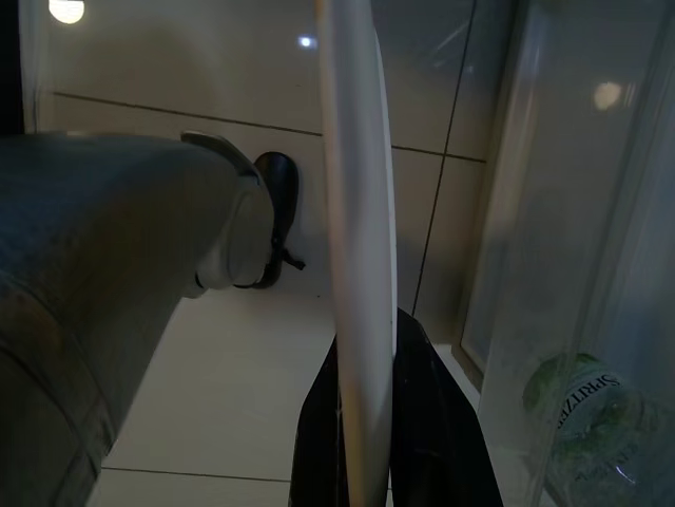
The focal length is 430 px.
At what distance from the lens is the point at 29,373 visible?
0.313 feet

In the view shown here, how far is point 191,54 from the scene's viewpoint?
55.1 cm

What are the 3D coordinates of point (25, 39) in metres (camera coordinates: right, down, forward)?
(-0.395, -0.264, 0.541)

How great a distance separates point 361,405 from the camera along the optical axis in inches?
2.50

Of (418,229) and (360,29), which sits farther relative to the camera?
(418,229)

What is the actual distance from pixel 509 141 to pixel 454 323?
279 mm

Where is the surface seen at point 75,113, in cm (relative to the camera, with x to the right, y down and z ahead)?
(-34.7, -17.8, 56.2)

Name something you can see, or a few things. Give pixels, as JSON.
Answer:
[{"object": "white plate", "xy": [358, 211]}]

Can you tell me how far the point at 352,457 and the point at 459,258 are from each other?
23.40 inches

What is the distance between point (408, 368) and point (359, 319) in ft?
0.060

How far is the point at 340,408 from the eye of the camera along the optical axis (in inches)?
2.71

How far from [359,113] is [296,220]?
55.5cm

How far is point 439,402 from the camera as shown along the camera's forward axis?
0.224ft

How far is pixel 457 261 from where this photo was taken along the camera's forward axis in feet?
2.074

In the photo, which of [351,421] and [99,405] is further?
[99,405]

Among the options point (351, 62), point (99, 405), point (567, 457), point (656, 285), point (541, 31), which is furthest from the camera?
point (541, 31)

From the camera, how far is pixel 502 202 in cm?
52.2

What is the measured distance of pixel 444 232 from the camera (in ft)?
2.044
